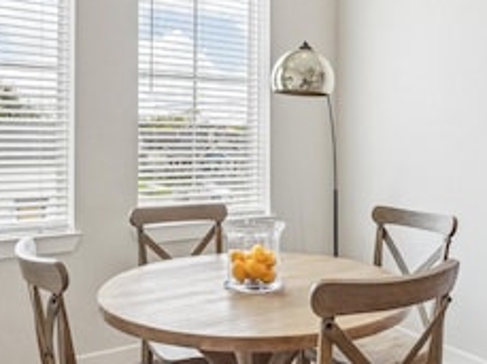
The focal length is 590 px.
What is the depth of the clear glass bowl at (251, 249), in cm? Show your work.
Edges: (255, 215), (255, 291)
Physical size ≈ 26.1 cm
Size in pixels = 291 - 215 = 76 px
Depth = focal length · physical size / size in pixels = 590 · 26.1 / 76 = 202.6 cm
